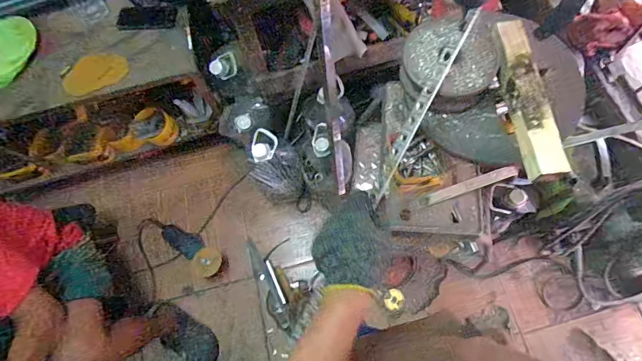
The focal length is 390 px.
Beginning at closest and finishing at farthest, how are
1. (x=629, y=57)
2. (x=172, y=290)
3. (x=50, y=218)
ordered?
1. (x=629, y=57)
2. (x=50, y=218)
3. (x=172, y=290)

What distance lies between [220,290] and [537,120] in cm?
118.5

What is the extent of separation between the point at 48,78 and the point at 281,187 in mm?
735

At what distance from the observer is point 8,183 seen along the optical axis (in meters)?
1.14

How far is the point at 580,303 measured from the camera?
1.21 meters

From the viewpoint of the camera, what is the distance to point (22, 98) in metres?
1.14

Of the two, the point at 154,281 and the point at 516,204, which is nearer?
the point at 516,204

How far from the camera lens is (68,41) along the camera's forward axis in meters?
1.16

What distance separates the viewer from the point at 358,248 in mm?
1342

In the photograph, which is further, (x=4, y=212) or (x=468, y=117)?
(x=4, y=212)

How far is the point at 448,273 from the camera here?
1277 millimetres

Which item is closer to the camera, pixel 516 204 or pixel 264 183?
pixel 516 204

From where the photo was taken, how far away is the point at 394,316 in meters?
1.29

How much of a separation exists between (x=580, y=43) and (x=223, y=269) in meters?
1.29

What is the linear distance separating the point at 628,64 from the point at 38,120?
1.64 meters

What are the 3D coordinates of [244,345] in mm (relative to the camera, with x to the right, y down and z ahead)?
(-241, 531, 1307)

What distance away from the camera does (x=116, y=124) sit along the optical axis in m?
1.27

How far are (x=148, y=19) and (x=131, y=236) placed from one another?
0.71 meters

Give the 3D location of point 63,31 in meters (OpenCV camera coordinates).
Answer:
(-0.716, -0.420, 1.139)

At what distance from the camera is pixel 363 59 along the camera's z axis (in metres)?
1.05

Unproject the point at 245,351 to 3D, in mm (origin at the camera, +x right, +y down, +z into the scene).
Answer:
(-235, 544, 1292)

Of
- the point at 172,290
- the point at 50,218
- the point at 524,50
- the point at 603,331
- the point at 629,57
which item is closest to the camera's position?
the point at 524,50

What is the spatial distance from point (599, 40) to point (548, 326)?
872 mm
